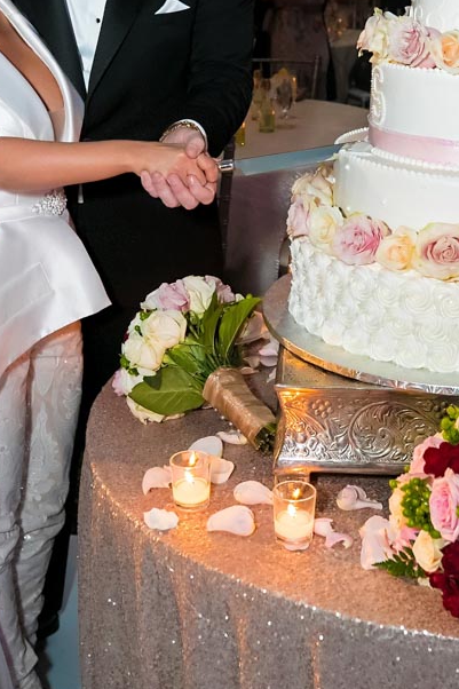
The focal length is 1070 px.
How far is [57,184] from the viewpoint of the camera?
2.19 metres

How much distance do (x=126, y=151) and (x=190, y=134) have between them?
0.22 metres

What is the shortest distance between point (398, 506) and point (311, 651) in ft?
0.89

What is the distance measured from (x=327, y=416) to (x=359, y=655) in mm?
427

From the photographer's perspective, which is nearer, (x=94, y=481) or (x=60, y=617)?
(x=94, y=481)

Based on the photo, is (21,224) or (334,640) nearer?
(334,640)

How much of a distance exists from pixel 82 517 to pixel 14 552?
287 mm

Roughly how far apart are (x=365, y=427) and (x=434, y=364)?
6.7 inches

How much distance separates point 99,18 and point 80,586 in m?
1.37

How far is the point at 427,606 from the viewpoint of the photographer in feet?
5.81

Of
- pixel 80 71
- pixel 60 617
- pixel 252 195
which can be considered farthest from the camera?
pixel 252 195

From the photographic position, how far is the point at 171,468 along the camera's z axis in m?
2.13

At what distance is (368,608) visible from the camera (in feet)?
5.77

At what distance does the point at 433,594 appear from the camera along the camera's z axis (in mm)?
1803

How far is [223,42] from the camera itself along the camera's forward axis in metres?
2.71

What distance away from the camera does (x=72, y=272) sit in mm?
2348

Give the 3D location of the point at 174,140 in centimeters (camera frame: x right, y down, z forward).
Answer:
(-12, -44, 228)

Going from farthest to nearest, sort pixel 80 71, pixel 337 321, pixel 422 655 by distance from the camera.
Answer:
pixel 80 71 > pixel 337 321 > pixel 422 655

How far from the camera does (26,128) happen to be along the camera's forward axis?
225cm

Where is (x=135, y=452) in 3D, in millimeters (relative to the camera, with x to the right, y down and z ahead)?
(-197, 224, 2311)

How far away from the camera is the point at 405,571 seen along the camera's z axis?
5.97 feet

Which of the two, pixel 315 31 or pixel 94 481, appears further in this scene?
pixel 315 31

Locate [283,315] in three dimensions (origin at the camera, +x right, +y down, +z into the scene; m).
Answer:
(0.12, -0.06, 2.31)
